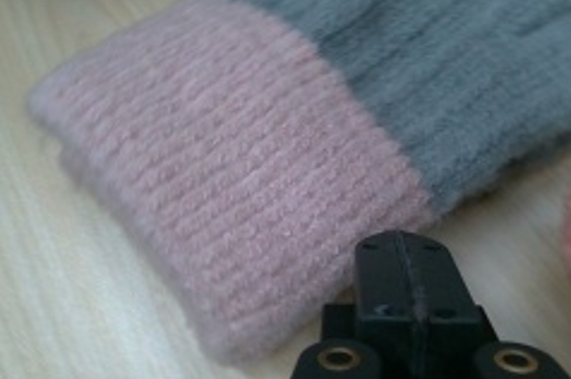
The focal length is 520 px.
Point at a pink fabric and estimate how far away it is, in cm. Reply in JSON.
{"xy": [226, 145], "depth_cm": 12.1}
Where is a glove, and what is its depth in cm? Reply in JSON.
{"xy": [293, 116], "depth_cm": 12.3}
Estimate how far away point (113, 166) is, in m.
0.120
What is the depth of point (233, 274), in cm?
11.4
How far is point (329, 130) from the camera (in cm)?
12.2
